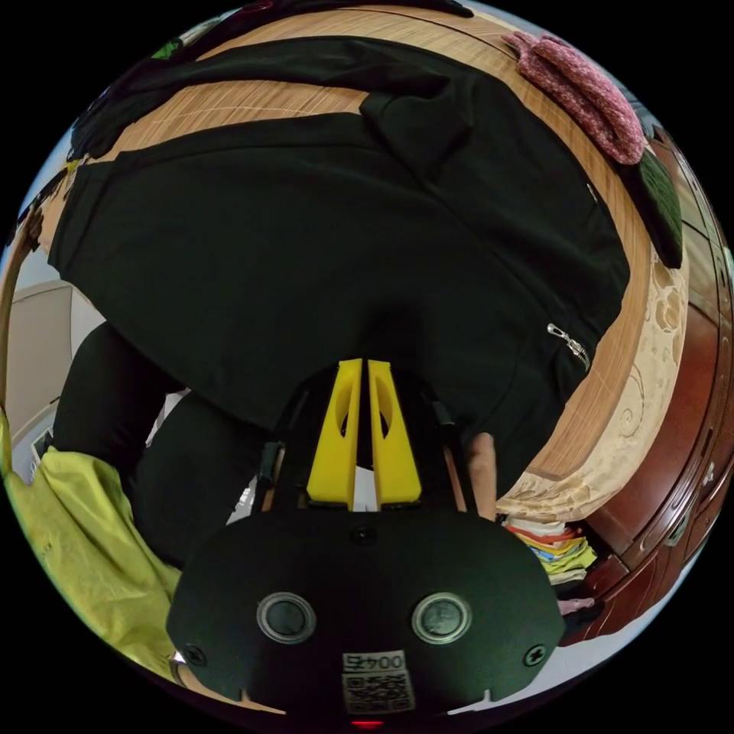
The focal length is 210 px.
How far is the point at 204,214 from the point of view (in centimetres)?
16.5

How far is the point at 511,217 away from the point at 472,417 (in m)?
0.252

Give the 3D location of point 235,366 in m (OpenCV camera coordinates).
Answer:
(-0.149, -0.006, 0.222)

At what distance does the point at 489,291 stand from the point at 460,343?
7.0cm

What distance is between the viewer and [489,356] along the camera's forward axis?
0.230 meters

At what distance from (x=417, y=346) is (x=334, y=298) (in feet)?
0.331

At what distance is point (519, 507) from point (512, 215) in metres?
0.648

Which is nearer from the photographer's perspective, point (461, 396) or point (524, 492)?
point (461, 396)

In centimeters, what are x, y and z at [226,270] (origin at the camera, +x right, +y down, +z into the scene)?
(-15.0, -11.1, 18.9)

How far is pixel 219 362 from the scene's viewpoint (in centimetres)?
21.8

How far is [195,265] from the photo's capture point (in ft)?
0.603

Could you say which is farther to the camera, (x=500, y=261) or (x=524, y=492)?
(x=524, y=492)

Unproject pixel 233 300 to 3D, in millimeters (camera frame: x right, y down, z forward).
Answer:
(-142, -78, 200)

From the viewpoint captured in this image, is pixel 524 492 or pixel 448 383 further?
pixel 524 492

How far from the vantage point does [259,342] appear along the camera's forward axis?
215mm

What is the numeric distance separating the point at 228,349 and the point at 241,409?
7.7 cm

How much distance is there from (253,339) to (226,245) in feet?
0.369

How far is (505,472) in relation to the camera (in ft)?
0.915

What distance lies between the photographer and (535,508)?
39.9 centimetres

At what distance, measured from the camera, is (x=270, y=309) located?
20.6cm

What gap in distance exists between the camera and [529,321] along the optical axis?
22.1 cm
